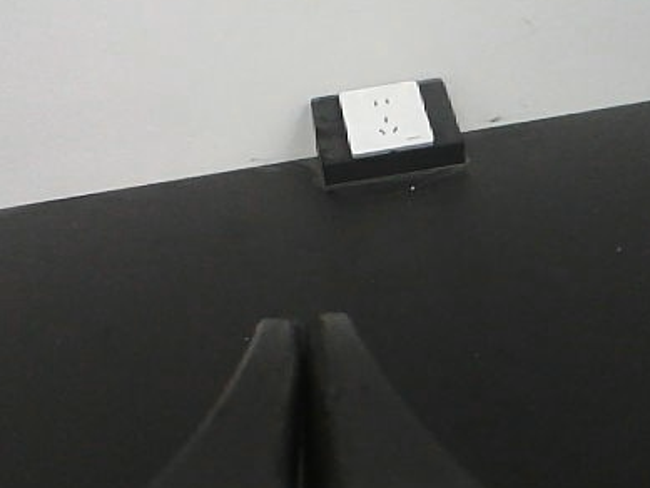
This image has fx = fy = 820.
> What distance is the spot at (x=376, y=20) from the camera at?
Around 84.5cm.
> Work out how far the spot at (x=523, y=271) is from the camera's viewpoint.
The depth is 62.9cm.
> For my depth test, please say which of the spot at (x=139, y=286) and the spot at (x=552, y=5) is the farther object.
I think the spot at (x=552, y=5).
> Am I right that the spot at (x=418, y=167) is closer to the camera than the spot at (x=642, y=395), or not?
no
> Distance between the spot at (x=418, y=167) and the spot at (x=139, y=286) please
Roughly 30.4cm in a straight line.
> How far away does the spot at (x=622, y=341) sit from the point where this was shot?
Maybe 53.5cm.
